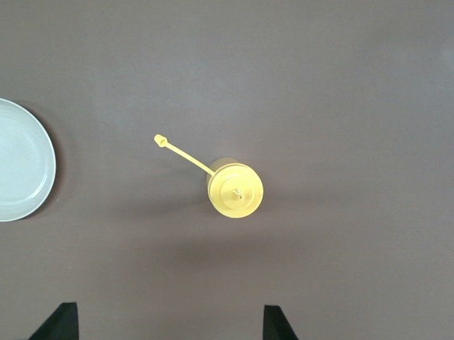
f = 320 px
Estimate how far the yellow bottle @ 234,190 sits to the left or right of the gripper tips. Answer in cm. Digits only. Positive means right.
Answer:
+6
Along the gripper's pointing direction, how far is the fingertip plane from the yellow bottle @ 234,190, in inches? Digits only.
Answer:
8
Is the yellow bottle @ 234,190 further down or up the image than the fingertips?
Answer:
up
